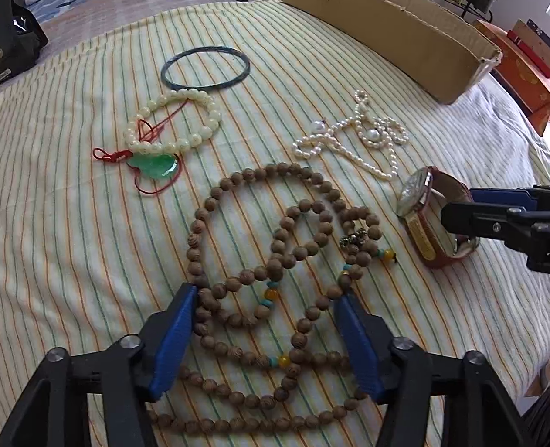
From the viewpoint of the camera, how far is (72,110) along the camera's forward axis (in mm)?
147

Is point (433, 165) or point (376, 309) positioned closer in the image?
point (376, 309)

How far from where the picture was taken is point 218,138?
0.485 feet

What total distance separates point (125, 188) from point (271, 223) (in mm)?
81

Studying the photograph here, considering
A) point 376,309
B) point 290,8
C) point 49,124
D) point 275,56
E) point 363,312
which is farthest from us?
point 290,8

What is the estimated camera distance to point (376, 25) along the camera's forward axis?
19.3 centimetres

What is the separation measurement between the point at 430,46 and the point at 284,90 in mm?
143

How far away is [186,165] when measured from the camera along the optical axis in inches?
5.44

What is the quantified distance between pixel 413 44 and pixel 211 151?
20.5 centimetres

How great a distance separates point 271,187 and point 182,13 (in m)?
0.248

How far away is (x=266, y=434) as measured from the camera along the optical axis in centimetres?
8.9

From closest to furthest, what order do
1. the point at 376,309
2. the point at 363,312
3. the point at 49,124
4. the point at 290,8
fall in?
1. the point at 363,312
2. the point at 376,309
3. the point at 49,124
4. the point at 290,8

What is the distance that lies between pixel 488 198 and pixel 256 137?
15.5 cm

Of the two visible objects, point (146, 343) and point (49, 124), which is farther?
point (49, 124)

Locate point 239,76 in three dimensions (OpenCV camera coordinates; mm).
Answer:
(-24, -105, 171)

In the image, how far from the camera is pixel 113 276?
0.109 m

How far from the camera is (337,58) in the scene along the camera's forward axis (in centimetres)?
20.3

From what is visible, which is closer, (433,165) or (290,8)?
(433,165)

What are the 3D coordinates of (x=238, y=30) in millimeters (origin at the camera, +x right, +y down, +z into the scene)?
(-34, -187, 210)

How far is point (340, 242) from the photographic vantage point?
13.0 centimetres

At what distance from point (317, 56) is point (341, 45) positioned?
45mm

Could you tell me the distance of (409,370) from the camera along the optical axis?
6.2cm

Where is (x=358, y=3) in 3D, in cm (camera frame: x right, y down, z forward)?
(8.4, -21.3, 18.7)
